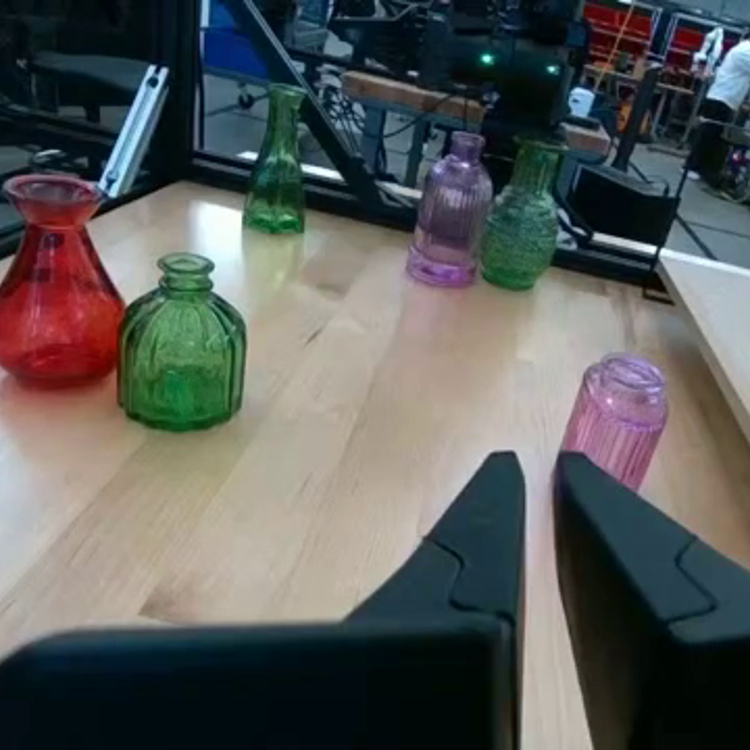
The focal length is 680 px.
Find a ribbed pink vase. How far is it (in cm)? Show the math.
Position in the image: (455, 198)
Edge pixels: (439, 283), (469, 134)
Size in pixels = √((469 − 439)² + (283 − 134)²) = 152 px
Physical size ≈ 13.1 cm
Depth = focal length × physical size / size in pixels = 680 × 13.1 / 152 = 58.6 cm
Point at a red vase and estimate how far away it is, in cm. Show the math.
Position in the image: (57, 305)
Edge pixels: (46, 384), (73, 180)
Size in pixels = √((73 − 46)² + (384 − 180)²) = 206 px
Physical size ≈ 10.6 cm
Depth = focal length × physical size / size in pixels = 680 × 10.6 / 206 = 35.0 cm
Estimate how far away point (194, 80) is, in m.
0.707
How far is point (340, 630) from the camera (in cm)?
3.7
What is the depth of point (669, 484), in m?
0.398
